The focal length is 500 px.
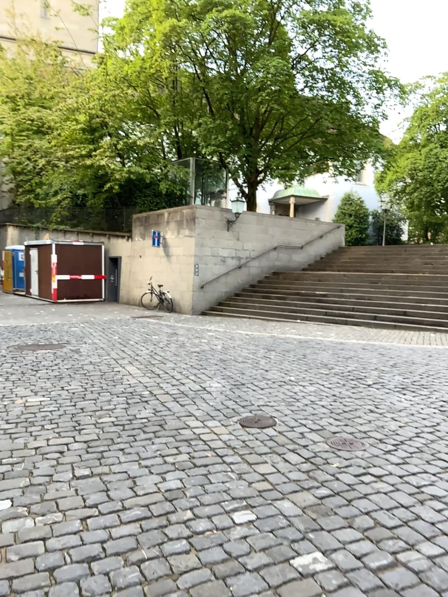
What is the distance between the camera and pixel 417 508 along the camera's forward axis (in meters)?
2.64

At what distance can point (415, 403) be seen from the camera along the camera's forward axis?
15.4ft

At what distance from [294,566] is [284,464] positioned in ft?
3.71

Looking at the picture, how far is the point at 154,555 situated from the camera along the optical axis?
2.20 meters

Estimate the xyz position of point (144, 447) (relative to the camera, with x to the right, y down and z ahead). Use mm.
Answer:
(-565, 1062, 3514)

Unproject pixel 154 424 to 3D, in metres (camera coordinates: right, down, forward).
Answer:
(-0.57, 1.03, 4.05)

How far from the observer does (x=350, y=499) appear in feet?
9.02

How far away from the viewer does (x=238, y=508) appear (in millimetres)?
2619

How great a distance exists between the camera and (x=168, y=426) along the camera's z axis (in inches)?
157

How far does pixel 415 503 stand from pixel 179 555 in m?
1.32

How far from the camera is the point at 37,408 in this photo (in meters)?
4.46

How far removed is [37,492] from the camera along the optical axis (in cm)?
281

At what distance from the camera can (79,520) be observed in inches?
98.3

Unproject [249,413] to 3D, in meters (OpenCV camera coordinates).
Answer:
(0.22, 1.03, 4.42)
